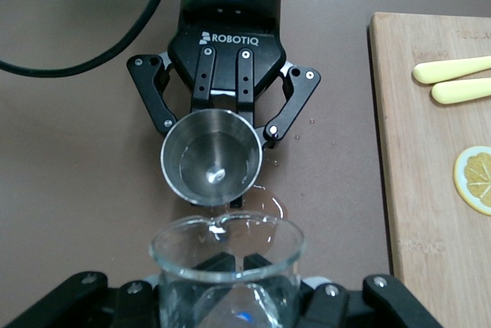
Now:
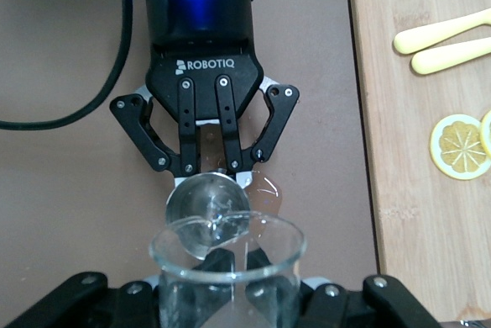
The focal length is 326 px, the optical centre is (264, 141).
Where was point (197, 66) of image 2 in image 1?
[222, 39]
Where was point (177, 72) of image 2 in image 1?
[201, 42]
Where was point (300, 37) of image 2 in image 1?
[319, 63]
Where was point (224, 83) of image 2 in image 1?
[246, 56]
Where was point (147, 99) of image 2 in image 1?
[165, 65]
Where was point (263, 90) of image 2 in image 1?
[284, 72]
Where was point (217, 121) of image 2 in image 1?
[233, 93]
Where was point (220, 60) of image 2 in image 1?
[245, 38]
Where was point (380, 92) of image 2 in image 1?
[399, 118]
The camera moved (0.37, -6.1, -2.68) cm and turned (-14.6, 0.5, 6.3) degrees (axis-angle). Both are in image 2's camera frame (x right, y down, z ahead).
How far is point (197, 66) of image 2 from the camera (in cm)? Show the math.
Same point in image 1: (222, 39)
Lens distortion: small
Without the rotation = (222, 39) rotated by (14.6, -0.5, -6.3) degrees = (196, -56)
Shift in y = -56 - 66 = -122 px
Pixels from centre = -56 - 141 = -197 px
Depth = (focal length * move down - pixels from centre * move ahead) / shift = (326 * (-6.1) - (-197) * (-2.68)) / (-122) = (-1988.6 - 527.96) / (-122) = -2516.56 / (-122) = 20.6 cm
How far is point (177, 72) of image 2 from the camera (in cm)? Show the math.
Same point in image 1: (201, 42)
Lens distortion: small
Without the rotation = (201, 42) rotated by (14.6, -0.5, -6.3) degrees = (174, -50)
Shift in y = -50 - 72 = -122 px
Pixels from centre = -50 - 141 = -191 px
Depth = (focal length * move down - pixels from centre * move ahead) / shift = (326 * (-6.1) - (-191) * (-2.68)) / (-122) = (-1988.6 - 511.88) / (-122) = -2500.48 / (-122) = 20.5 cm
